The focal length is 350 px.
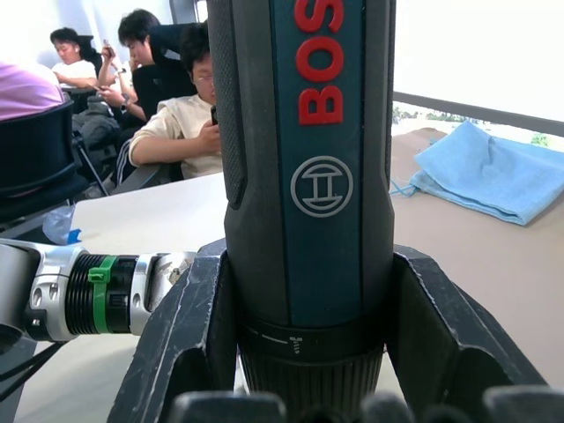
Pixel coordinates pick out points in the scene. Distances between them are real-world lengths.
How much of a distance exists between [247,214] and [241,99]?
2.2 centimetres

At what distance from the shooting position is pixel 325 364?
0.074m

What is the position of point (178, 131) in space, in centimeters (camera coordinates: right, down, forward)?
(-33.5, -24.8, 110.3)

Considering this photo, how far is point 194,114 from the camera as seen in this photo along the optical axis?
3.734ft

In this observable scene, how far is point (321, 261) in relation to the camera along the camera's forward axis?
0.222 feet

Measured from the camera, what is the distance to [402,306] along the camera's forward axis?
0.243 feet

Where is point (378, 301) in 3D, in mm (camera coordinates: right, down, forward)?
(21, 20, 75)

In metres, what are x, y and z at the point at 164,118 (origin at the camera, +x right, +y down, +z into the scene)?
(-0.382, -0.291, 1.105)

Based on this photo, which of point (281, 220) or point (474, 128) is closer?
point (281, 220)

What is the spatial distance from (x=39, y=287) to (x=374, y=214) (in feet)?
0.819

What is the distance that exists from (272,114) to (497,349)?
2.18 inches

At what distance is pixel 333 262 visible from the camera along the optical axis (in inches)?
2.68

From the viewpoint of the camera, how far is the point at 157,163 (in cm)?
102.8

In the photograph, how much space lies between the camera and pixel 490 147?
54.8cm

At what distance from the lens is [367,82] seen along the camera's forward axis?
61mm

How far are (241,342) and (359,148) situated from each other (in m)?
0.052

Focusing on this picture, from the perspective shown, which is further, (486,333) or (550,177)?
(550,177)

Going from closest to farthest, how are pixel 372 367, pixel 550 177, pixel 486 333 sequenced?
pixel 486 333 < pixel 372 367 < pixel 550 177

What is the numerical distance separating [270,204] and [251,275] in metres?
0.017

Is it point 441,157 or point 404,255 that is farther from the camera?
point 441,157

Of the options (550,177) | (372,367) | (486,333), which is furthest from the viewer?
(550,177)

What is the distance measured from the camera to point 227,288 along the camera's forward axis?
2.89 inches
